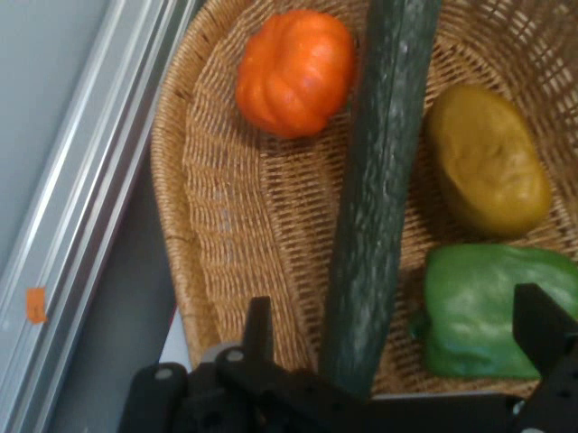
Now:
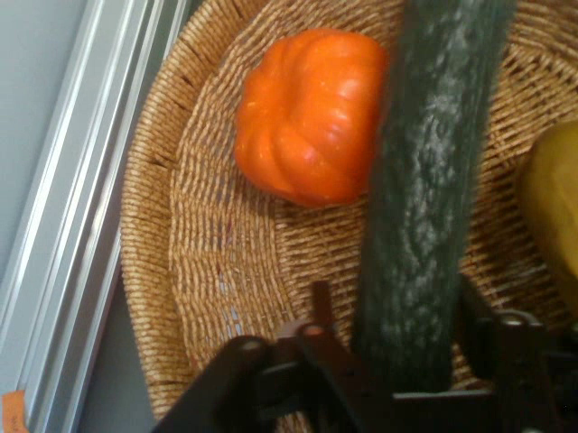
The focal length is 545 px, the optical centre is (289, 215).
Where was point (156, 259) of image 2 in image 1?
[175, 160]
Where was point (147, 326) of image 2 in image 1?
[167, 201]
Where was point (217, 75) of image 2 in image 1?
[226, 38]
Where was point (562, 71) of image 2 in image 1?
[470, 56]
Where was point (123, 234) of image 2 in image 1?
[153, 140]
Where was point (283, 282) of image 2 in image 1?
[261, 195]
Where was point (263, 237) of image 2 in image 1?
[249, 162]
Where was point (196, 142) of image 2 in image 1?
[207, 85]
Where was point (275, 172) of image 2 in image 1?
[263, 106]
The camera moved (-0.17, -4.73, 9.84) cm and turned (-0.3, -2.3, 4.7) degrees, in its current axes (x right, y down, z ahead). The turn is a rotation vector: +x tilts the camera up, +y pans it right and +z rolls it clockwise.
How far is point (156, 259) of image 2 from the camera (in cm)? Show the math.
Match in image 1: (175, 160)
Lens distortion: small
Corrected for the turn = (175, 160) rotated by (0.3, 2.3, -4.7) degrees = (193, 166)
Parallax in y = 166 - 259 = -93 px
Pixels from centre = 166 - 215 = -49 px
Depth = (focal length · move down - pixels from centre · move ahead) / parallax = (545 · (-4.73) - (-49) · 9.84) / (-93) = (-2577.85 - (-482.16)) / (-93) = -2095.69 / (-93) = 22.5 cm
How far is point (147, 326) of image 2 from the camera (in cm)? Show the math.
Match in image 1: (167, 201)
Lens distortion: small
Corrected for the turn = (167, 201) rotated by (0.3, 2.3, -4.7) degrees = (189, 207)
Parallax in y = 207 - 326 = -119 px
Pixels from centre = 207 - 215 = -8 px
Depth = (focal length · move down - pixels from centre · move ahead) / parallax = (545 · (-4.73) - (-8) · 9.84) / (-119) = (-2577.85 - (-78.72)) / (-119) = -2499.13 / (-119) = 21.0 cm
